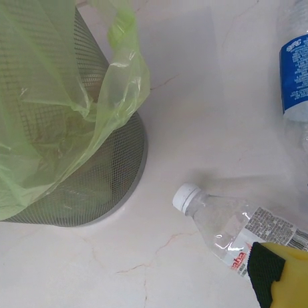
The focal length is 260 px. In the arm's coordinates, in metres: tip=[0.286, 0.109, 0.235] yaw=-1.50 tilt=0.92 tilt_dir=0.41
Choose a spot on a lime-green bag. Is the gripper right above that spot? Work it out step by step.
Lime-green bag: pixel (5, 134)
Spot straight below the gripper: (204, 262)
Error right in the image ~ -0.066 m
Error up in the image ~ 0.061 m
Image right, in the arm's axes = (cos(yaw), sin(yaw)) = (cos(-1.50), sin(-1.50)) = (0.071, -0.997)
Image up, in the arm's axes = (-sin(yaw), cos(yaw)) = (0.997, 0.071)
Move = error right * image right + error up * image up = -0.066 * (0.071, -0.997) + 0.061 * (0.997, 0.071) = (0.056, 0.070) m
New position = tip + move = (0.286, 0.109) + (0.056, 0.070) = (0.342, 0.179) m
Length of the move = sqrt(0.056**2 + 0.070**2) = 0.090 m
Lined up (within 0.02 m)? 0.090 >= 0.02, so no
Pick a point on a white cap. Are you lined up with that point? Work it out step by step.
White cap: pixel (186, 198)
Spot straight below the gripper: (204, 262)
Error right in the image ~ -0.006 m
Error up in the image ~ 0.061 m
Image right, in the arm's axes = (cos(yaw), sin(yaw)) = (cos(-1.50), sin(-1.50)) = (0.071, -0.997)
Image up, in the arm's axes = (-sin(yaw), cos(yaw)) = (0.997, 0.071)
Move = error right * image right + error up * image up = -0.006 * (0.071, -0.997) + 0.061 * (0.997, 0.071) = (0.060, 0.010) m
New position = tip + move = (0.286, 0.109) + (0.060, 0.010) = (0.346, 0.119) m
Length of the move = sqrt(0.060**2 + 0.010**2) = 0.061 m
Lined up (within 0.02 m)? 0.061 >= 0.02, so no
